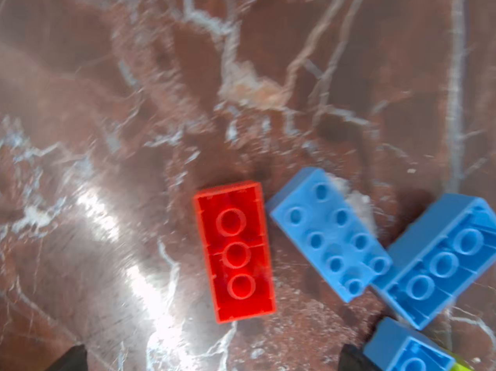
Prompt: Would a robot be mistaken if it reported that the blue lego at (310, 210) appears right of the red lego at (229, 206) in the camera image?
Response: no

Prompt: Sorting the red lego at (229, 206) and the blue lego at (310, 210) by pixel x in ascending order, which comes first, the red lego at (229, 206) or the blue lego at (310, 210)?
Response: the red lego

